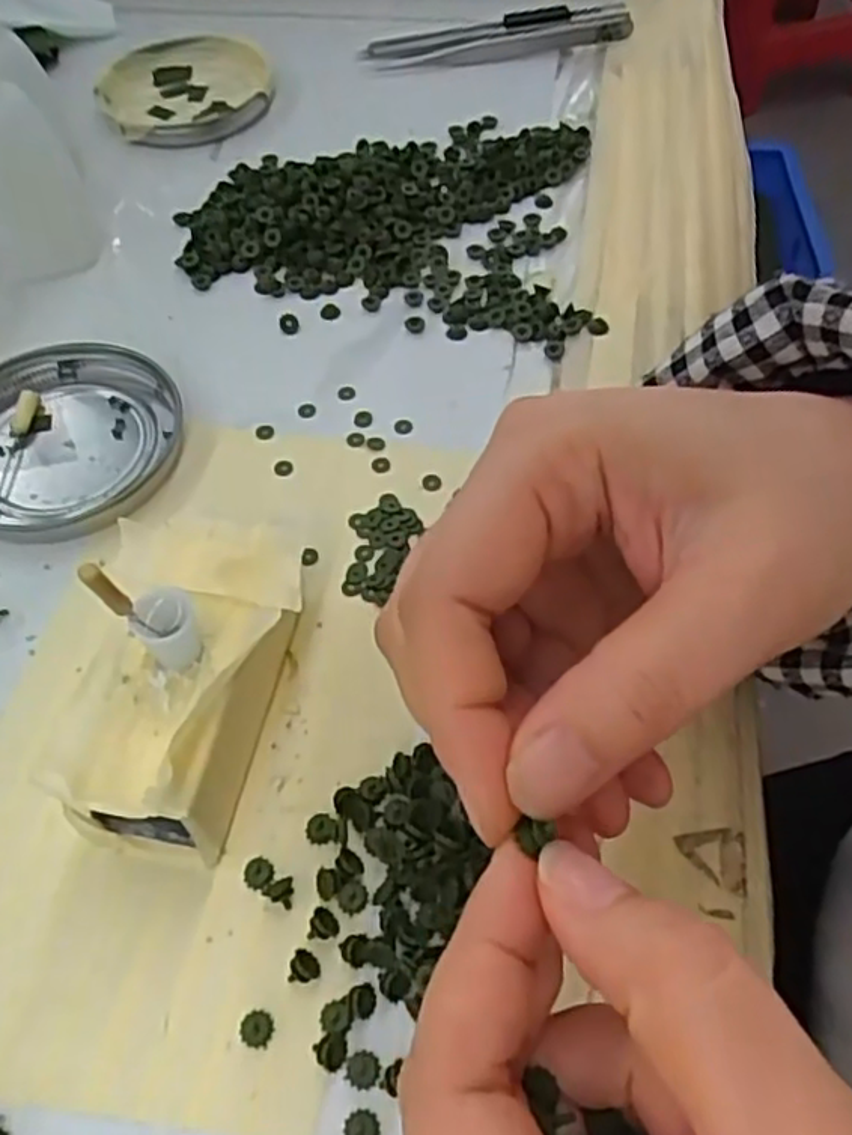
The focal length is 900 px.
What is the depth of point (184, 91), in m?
0.42
